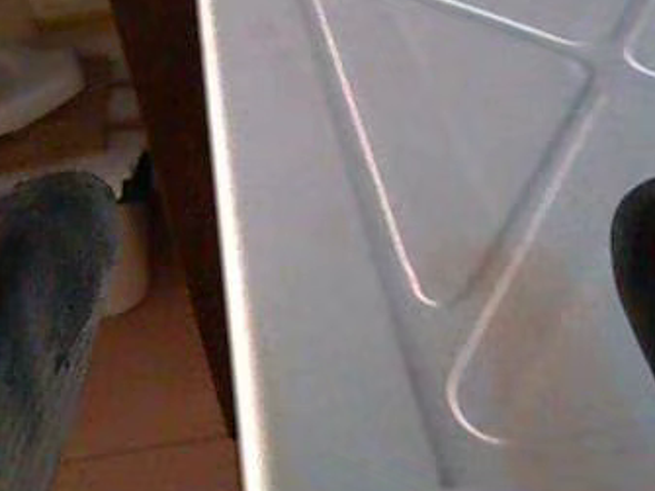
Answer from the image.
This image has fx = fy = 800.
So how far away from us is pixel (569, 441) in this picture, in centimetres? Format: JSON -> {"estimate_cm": 12.7}
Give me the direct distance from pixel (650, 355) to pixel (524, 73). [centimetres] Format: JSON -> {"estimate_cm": 11.5}
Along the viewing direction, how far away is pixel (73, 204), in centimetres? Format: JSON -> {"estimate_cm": 9.0}
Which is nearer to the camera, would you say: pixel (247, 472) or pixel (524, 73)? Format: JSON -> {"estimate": "pixel (247, 472)"}
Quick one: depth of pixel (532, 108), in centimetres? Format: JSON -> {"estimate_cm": 18.6}
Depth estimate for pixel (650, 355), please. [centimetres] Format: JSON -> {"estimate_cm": 9.5}
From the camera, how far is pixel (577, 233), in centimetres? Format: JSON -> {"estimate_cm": 15.8}
